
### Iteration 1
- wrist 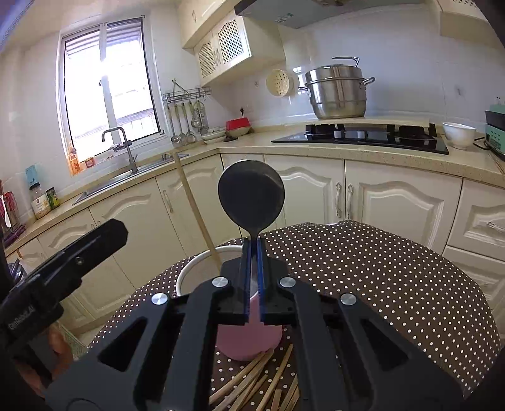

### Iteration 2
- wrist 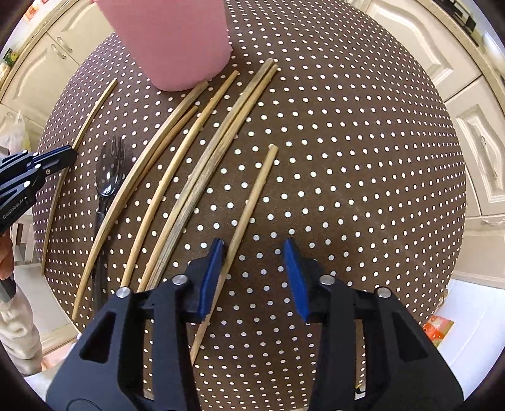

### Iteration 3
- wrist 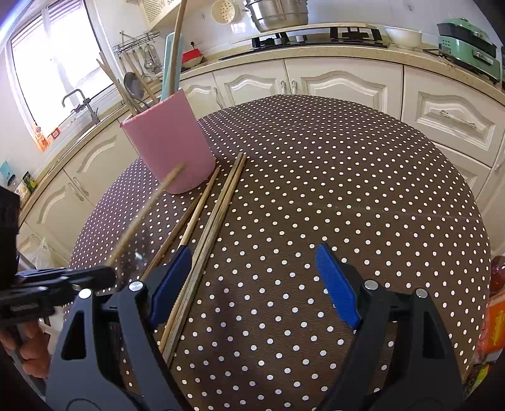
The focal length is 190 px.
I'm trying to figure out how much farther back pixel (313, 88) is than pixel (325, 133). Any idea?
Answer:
0.348 metres
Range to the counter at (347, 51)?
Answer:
0.398 metres
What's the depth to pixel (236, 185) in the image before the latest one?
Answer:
0.119 metres
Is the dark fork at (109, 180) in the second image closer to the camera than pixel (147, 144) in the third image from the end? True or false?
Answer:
true
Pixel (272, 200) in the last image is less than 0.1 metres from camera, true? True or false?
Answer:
false
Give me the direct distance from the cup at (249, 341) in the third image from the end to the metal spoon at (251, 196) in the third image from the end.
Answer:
0.127 metres
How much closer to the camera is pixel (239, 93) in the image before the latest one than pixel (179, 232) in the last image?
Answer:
0.057 metres
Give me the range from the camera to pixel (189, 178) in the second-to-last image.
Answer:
0.117 metres
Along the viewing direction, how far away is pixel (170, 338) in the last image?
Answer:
0.104 metres
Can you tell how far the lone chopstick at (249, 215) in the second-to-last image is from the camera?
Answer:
0.116 metres
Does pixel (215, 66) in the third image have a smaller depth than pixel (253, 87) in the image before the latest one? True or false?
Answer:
false
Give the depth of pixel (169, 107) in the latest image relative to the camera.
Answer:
0.166 metres
